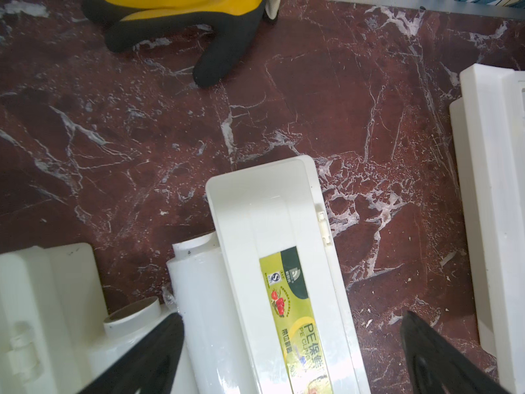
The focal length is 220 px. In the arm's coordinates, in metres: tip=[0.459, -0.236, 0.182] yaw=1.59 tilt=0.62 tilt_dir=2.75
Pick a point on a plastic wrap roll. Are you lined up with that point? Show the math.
Plastic wrap roll: pixel (218, 353)
Going straight down, the gripper lands at: (264, 278)
Error right in the image: about -0.032 m
Error up in the image: about -0.066 m
Image right, in the arm's axes = (cos(yaw), sin(yaw)) = (cos(1.59), sin(1.59)) = (-0.019, 1.000)
Image up, in the arm's axes = (-sin(yaw), cos(yaw)) = (-1.000, -0.019)
Move = error right * image right + error up * image up = -0.032 * (-0.019, 1.000) + (-0.066) * (-1.000, -0.019) = (0.067, -0.031) m
Goal = tip + move = (0.459, -0.236) + (0.067, -0.031) = (0.526, -0.267) m
Length of the move = sqrt(0.067^2 + (-0.031)^2) = 0.074 m
Lined up (within 0.02 m)? 0.074 >= 0.02, so no
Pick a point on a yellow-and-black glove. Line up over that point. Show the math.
Yellow-and-black glove: pixel (137, 21)
Going straight down, the gripper lands at: (264, 278)
Error right in the image: about -0.115 m
Error up in the image: about 0.217 m
Image right, in the arm's axes = (cos(yaw), sin(yaw)) = (cos(1.59), sin(1.59)) = (-0.019, 1.000)
Image up, in the arm's axes = (-sin(yaw), cos(yaw)) = (-1.000, -0.019)
Move = error right * image right + error up * image up = -0.115 * (-0.019, 1.000) + 0.217 * (-1.000, -0.019) = (-0.215, -0.119) m
Goal = tip + move = (0.459, -0.236) + (-0.215, -0.119) = (0.244, -0.355) m
Length of the move = sqrt((-0.215)^2 + (-0.119)^2) = 0.246 m
Lined up to begin with (within 0.02 m)? 0.246 >= 0.02, so no
